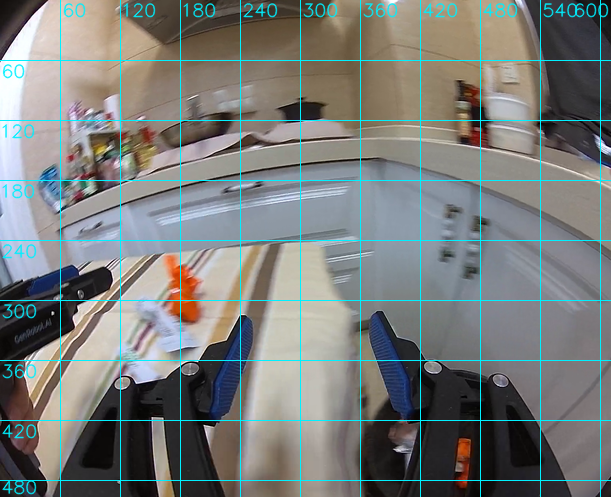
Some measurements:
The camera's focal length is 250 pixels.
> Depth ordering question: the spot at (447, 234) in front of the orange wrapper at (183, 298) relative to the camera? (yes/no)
no
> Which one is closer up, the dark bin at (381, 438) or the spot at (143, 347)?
spot at (143, 347)
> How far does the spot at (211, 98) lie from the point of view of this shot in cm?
100.6
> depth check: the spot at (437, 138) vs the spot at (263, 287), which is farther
spot at (437, 138)
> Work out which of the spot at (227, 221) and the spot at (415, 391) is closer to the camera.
spot at (415, 391)
